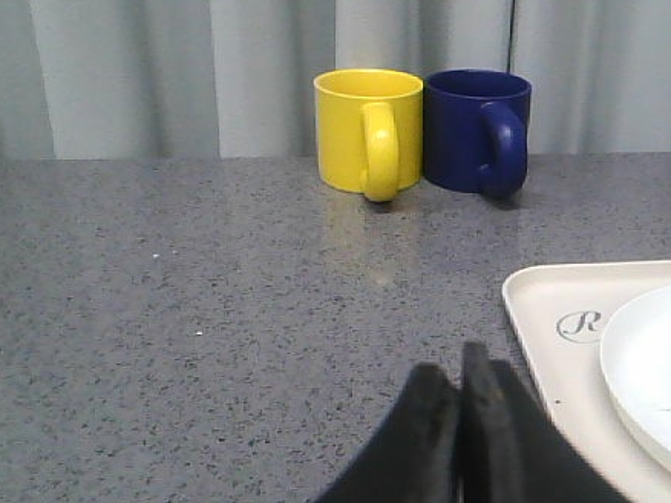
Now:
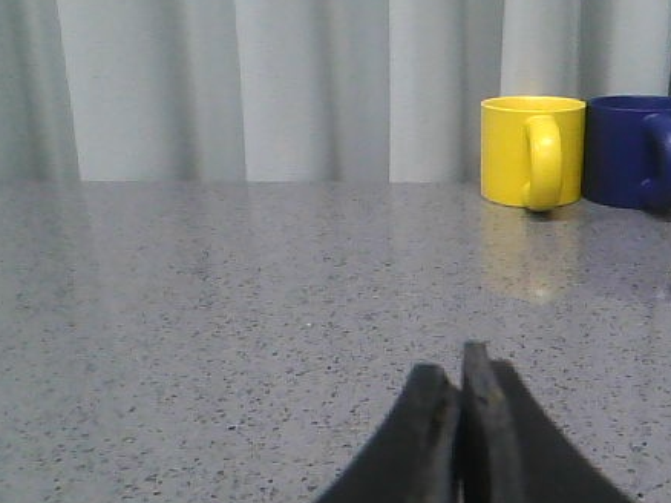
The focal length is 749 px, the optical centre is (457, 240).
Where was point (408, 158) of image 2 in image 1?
[240, 133]
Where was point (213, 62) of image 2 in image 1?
[4, 24]
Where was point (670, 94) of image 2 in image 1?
[508, 69]
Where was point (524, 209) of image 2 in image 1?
[363, 197]
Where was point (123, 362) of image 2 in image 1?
out of view
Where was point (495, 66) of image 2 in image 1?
[330, 34]
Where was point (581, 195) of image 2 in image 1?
[421, 176]
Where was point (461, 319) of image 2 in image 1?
[289, 362]
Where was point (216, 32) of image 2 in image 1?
out of view
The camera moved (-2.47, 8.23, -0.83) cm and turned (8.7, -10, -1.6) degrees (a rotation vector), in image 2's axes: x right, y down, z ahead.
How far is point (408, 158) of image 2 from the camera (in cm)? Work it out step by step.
Match in image 1: (240, 133)
Lens distortion: small
With the camera's turn undone = (240, 133) rotated by (-8.7, 10, 1.6) degrees = (379, 245)
Disparity in y = 245 - 158 = 87 px
Pixels from centre = 245 - 240 = 5 px
Depth = (focal length · move down - pixels from centre · move ahead) / disparity = (749 · 8.23 - 5 · (-0.83)) / 87 = (6164.27 - (-4.15)) / 87 = 6168.42 / 87 = 70.9 cm
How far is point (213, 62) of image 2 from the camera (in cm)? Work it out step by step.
Match in image 1: (4, 24)
Lens distortion: small
With the camera's turn undone = (4, 24) rotated by (-8.7, 10, 1.6) degrees = (181, 146)
Disparity in y = 146 - 62 = 84 px
Pixels from centre = 146 - 240 = -94 px
Depth = (focal length · move down - pixels from centre · move ahead) / disparity = (749 · 8.23 - (-94) · (-0.83)) / 84 = (6164.27 - 78.02) / 84 = 6086.25 / 84 = 72.5 cm
